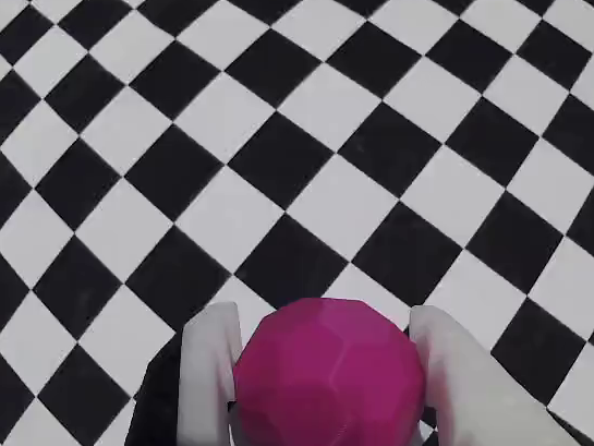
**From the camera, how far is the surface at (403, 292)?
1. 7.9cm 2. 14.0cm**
2

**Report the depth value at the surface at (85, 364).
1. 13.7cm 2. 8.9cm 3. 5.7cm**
1

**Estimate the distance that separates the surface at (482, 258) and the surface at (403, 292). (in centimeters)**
2.2cm

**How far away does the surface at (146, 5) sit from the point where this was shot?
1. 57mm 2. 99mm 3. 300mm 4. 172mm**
4

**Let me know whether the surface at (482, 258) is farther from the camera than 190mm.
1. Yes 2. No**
2

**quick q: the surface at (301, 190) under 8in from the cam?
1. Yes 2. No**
1

